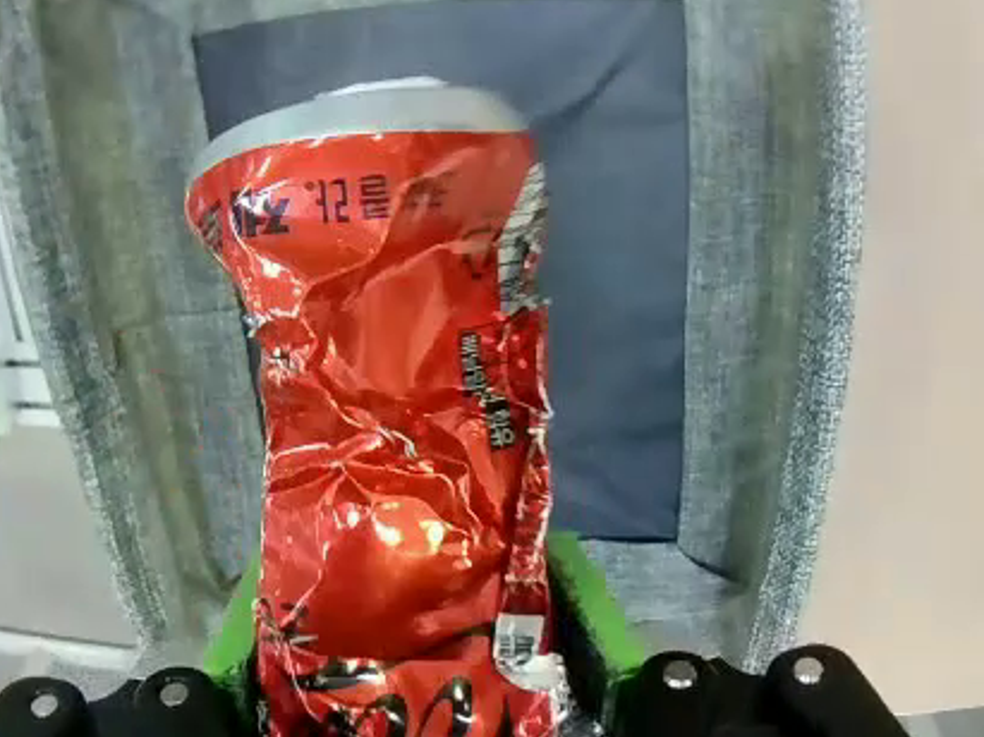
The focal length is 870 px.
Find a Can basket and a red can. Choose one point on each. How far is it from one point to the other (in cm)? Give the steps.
Can basket: pixel (784, 70), depth: about 22.1 cm
Red can: pixel (391, 522), depth: about 11.9 cm
Difference across the image: about 15.0 cm
Depth difference = 22.1 - 11.9 = 10.2 cm
Total distance = sqrt(difference across the image^2 + depth difference^2) = sqrt(15.0^2 + 10.2^2) = 18.1 cm
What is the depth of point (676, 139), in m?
0.264
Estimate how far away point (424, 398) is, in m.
0.122
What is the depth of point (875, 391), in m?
0.293
